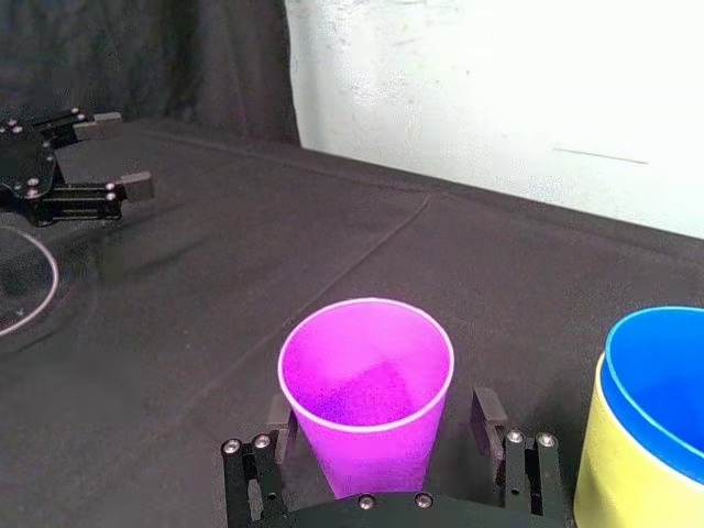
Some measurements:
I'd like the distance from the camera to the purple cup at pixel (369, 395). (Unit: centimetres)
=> 21 centimetres
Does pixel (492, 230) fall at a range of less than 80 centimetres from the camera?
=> yes
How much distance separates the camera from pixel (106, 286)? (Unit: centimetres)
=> 35 centimetres
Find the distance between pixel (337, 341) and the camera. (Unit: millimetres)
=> 189 millimetres
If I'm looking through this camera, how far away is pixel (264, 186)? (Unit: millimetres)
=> 480 millimetres
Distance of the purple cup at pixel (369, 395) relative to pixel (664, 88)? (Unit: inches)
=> 21 inches
